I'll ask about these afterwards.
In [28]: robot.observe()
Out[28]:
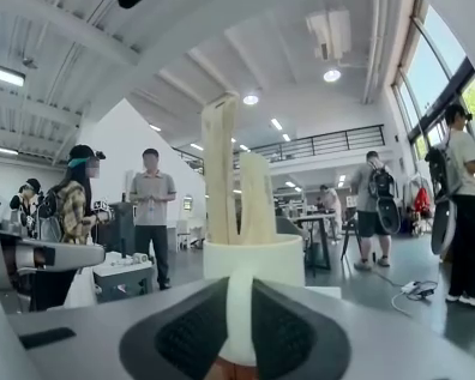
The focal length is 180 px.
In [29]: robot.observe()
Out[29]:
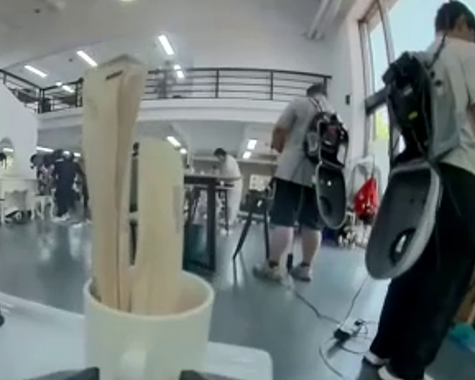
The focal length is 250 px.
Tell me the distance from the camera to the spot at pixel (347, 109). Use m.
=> 5.61
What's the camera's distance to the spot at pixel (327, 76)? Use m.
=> 6.58
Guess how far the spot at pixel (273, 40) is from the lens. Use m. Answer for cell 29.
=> 6.44
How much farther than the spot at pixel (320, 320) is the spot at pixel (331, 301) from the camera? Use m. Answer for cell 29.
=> 0.32
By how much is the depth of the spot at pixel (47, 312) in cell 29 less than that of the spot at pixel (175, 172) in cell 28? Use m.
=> 4.61
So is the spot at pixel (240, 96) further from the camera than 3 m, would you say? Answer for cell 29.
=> Yes
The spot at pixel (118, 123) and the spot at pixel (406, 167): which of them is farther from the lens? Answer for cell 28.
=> spot at pixel (406, 167)
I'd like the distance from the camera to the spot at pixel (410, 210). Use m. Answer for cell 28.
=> 3.62
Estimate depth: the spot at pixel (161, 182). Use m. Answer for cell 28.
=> 2.05
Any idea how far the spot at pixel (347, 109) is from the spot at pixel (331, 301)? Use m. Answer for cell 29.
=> 4.87
